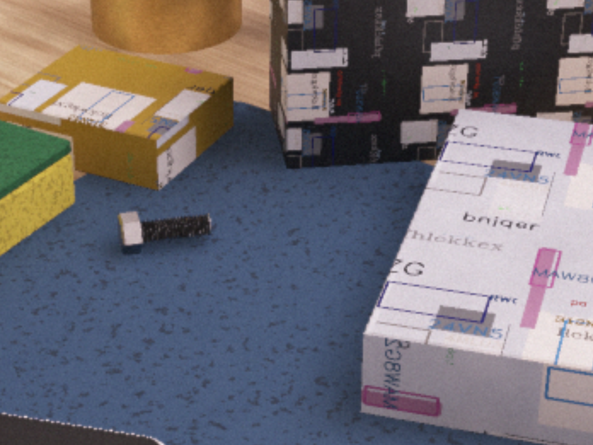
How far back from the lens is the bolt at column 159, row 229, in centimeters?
70.3 cm.

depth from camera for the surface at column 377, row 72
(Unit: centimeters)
75.2 cm.

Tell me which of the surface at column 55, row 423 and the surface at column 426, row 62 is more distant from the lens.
The surface at column 426, row 62.

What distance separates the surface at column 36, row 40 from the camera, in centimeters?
89.8 cm.

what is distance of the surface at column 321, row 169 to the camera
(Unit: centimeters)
77.1 cm.

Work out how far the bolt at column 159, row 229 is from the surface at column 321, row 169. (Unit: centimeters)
10.1 cm.

